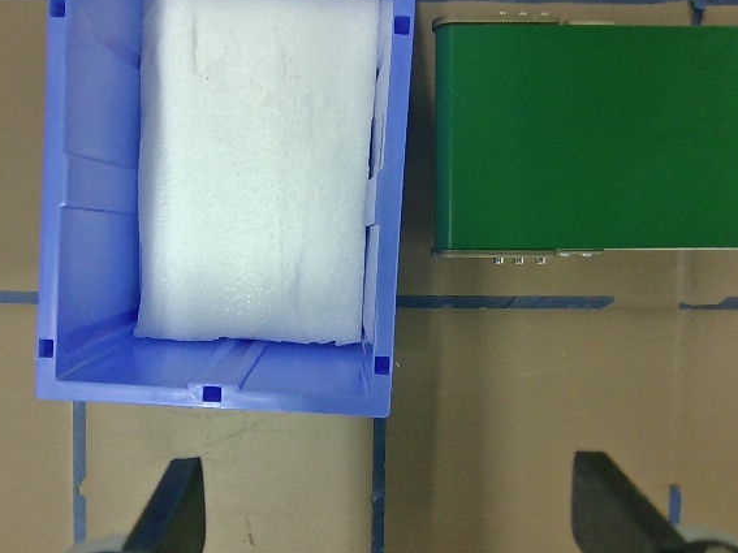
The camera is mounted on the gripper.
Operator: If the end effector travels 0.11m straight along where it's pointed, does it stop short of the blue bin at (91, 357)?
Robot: Yep
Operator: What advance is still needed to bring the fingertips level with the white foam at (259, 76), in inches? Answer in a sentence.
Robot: Counting only the direction the gripper points, the white foam at (259, 76) is ahead of the jaw tips by 11.7in.
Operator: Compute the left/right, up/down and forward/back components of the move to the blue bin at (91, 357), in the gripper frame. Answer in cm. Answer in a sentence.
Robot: The fingertips will meet the blue bin at (91, 357) after a gripper-frame move of 16.8cm to the left, 3.2cm down and 21.6cm forward.
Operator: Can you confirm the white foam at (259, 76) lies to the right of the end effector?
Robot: Nope
